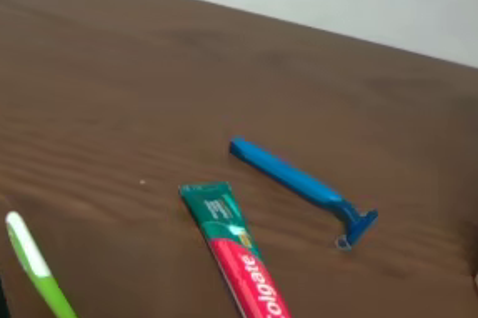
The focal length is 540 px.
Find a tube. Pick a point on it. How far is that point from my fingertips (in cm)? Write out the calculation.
Where the fingertips would meet: at (243, 287), depth ≈ 9.5 cm
Tube: at (209, 197), depth ≈ 33.4 cm
Forward = object depth - fingertip depth = 33.4 - 9.5 = 23.9 cm
Right of the fingertips ≈ -2.4 cm
Down from the fingertips ≈ 2.9 cm
Distance = sqrt(forward^2 + right^2 + down^2) = sqrt(23.9^2 + (-2.4)^2 + 2.9^2) = 24.2 cm
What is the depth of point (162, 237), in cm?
31.6
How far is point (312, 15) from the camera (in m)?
0.62
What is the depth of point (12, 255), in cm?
28.1
